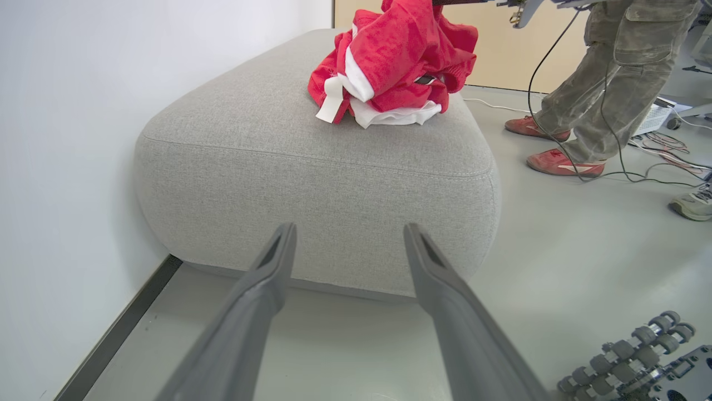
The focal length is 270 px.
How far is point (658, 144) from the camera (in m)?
1.20
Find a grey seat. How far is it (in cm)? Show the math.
Pixel: (311, 167)
Edge pixels: (145, 125), (499, 191)
Apparent size = sqrt((499 - 145)^2 + (191 - 125)^2) = 360 px
Physical size: about 48.7 cm
Depth = focal length * physical size / apparent size = 270 * 48.7 / 360 = 36.5 cm
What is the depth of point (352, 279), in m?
0.40
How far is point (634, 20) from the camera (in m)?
0.66
